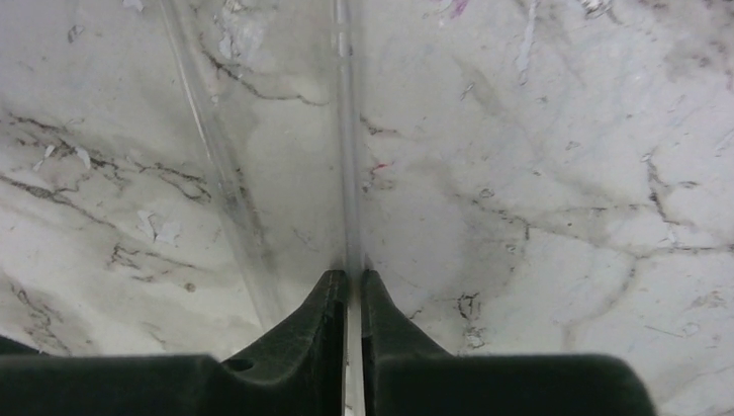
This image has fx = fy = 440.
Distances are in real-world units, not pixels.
The vector from the spot at pixel (x=219, y=59) to the spot at pixel (x=319, y=312) has a length of 6.8 centimeters.
Measured from the camera, the spot at pixel (x=559, y=275) is 14.8 centimeters away.
Looking through the camera, the spot at pixel (x=219, y=59) is about 11.3 centimeters away.
The nearer to the camera, of the spot at pixel (x=537, y=241) and the spot at pixel (x=6, y=5), is the spot at pixel (x=6, y=5).
The vector from the spot at pixel (x=559, y=275) to the spot at pixel (x=6, y=5) has a length of 17.4 centimeters.
The spot at pixel (x=124, y=69) appears at a camera distance of 11.5 centimeters.
